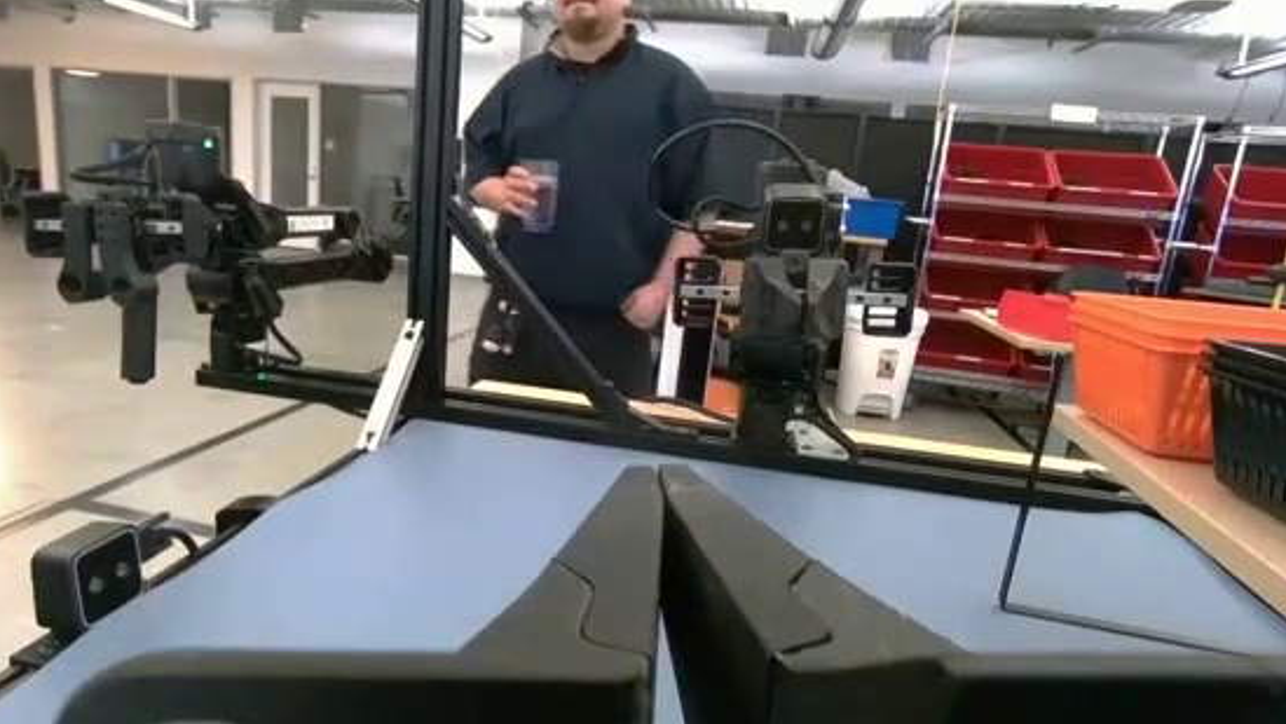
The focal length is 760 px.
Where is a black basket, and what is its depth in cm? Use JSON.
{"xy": [1266, 376], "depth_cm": 28.3}
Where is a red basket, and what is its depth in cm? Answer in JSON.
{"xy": [1120, 181], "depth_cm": 349.5}
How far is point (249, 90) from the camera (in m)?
4.51
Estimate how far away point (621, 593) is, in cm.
6.7
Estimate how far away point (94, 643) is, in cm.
37.2
